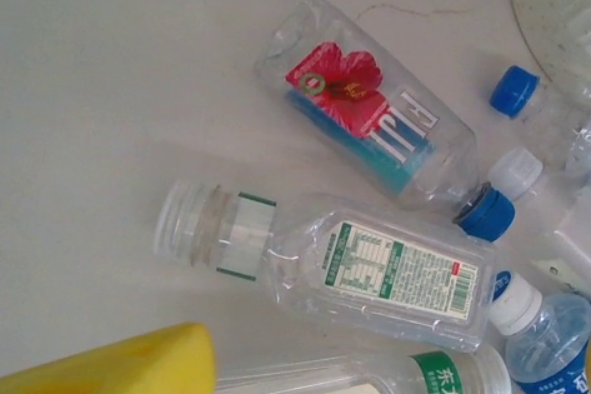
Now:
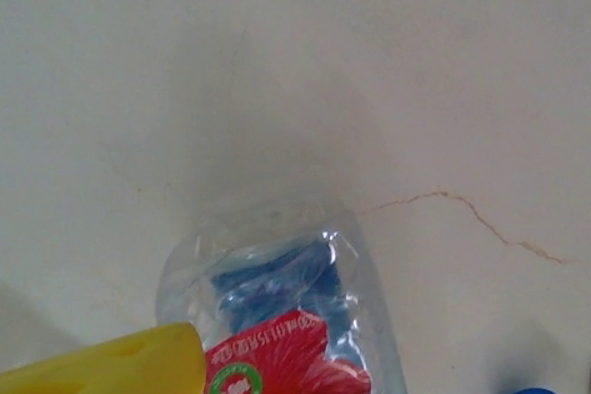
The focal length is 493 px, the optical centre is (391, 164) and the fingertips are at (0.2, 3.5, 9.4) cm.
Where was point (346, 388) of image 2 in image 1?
[363, 63]
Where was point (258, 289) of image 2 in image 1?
[297, 49]
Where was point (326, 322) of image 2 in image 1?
[334, 42]
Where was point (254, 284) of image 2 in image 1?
[293, 44]
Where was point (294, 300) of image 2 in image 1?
[315, 42]
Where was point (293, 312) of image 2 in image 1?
[317, 47]
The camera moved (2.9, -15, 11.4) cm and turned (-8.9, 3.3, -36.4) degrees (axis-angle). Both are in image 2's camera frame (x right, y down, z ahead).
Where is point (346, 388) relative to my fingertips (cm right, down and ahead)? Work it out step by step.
In image 1: (363, 63)
Lens distortion: small
Without the rotation = (363, 63) rotated by (8.9, -3.3, 36.4) degrees = (427, -21)
Parallax in y = -21 − 388 = -409 px
Pixels from centre = -21 − 164 = -185 px
Depth = (focal length × move down − pixels from centre × move ahead) ÷ parallax = (493 × (-15) − (-185) × 11.4) ÷ (-409) = (-7395 − (-2109)) ÷ (-409) = -5286 ÷ (-409) = 12.9 cm
Right of the camera = (x − centre x) × depth ÷ focal length = (346 − 391) × 12.9 ÷ 493 = -1.2 cm
Down from the camera = (y − centre y) × depth ÷ focal length = (388 − 164) × 12.9 ÷ 493 = 5.9 cm
Offset = (right, down, depth) − fingertips = (-1.2, 5.9, 12.9) − (0.2, 3.5, 9.4) = (-1.4, 2.4, 3.5) cm
Between the fingers? no
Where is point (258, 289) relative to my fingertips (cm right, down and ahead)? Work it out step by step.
In image 1: (297, 49)
Lens distortion: small
Without the rotation = (297, 49) rotated by (8.9, -3.3, 36.4) degrees = (380, -77)
Parallax in y = -77 − 289 = -366 px
Pixels from centre = -77 − 164 = -241 px
Depth = (focal length × move down − pixels from centre × move ahead) ÷ parallax = (493 × (-15) − (-241) × 11.4) ÷ (-366) = (-7395 − (-2747.4)) ÷ (-366) = -4647.6 ÷ (-366) = 12.7 cm
Right of the camera = (x − centre x) × depth ÷ focal length = (258 − 391) × 12.7 ÷ 493 = -3.4 cm
Down from the camera = (y − centre y) × depth ÷ focal length = (289 − 164) × 12.7 ÷ 493 = 3.2 cm
Offset = (right, down, depth) − fingertips = (-3.4, 3.2, 12.7) − (0.2, 3.5, 9.4) = (-3.6, -0.3, 3.3) cm
Between the fingers? no
